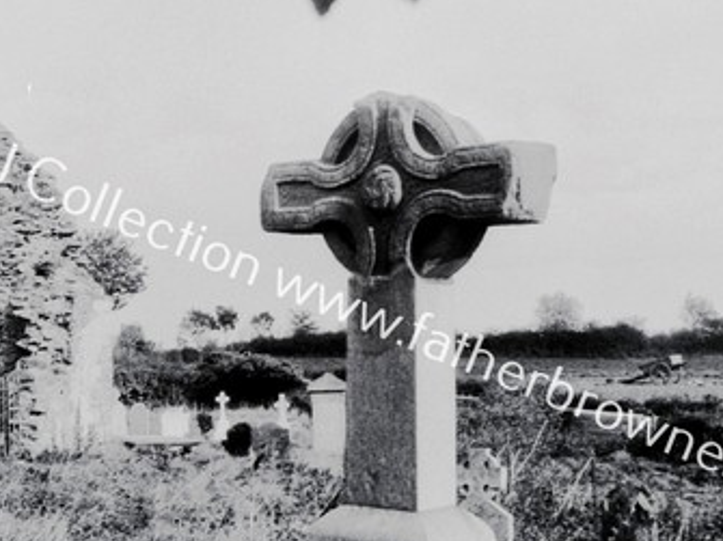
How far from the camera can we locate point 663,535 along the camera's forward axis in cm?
844

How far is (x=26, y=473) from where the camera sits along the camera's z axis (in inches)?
546

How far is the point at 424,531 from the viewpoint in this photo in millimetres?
5640

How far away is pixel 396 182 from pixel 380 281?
524 millimetres

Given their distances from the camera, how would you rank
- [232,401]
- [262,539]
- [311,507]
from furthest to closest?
[232,401]
[311,507]
[262,539]

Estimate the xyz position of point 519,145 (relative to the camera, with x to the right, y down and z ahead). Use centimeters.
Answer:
(77, -62, 569)

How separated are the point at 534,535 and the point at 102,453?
35.5 ft

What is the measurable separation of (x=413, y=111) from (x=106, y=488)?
24.8 ft

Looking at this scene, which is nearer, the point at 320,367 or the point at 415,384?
the point at 415,384

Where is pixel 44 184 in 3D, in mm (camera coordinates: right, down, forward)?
(-5834, -1598, 20360)

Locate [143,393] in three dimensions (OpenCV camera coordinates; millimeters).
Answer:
(-5666, 3202, 28893)

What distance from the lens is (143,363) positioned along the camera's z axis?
31.7 meters

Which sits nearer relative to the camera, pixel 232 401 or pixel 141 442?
pixel 141 442

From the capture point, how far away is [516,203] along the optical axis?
566 centimetres

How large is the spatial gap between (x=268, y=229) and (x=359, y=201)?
648 mm

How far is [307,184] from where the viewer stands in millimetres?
6271

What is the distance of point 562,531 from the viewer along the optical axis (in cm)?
859

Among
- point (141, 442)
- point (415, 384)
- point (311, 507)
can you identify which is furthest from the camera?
point (141, 442)

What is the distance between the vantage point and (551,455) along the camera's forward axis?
13.4 meters

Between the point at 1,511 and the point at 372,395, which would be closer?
the point at 372,395

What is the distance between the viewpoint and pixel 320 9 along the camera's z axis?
7.24 ft

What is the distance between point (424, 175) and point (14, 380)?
14329 millimetres

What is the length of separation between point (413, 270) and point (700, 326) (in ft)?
38.3
